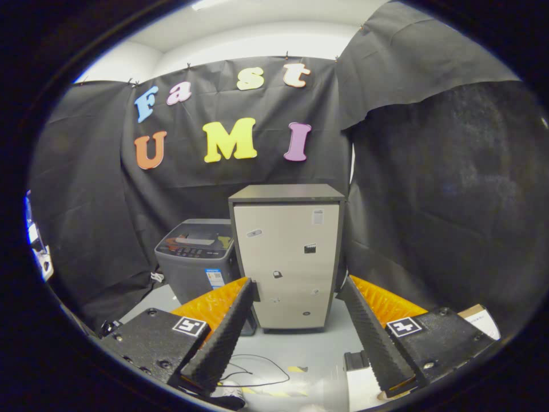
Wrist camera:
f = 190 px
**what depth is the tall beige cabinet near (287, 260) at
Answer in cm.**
65.0

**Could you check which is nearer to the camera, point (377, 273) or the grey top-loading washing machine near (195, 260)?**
grey top-loading washing machine near (195, 260)

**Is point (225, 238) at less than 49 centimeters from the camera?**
No.

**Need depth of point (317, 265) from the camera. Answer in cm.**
64.5

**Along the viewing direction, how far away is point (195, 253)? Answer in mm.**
731

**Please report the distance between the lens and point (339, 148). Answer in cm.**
109.2

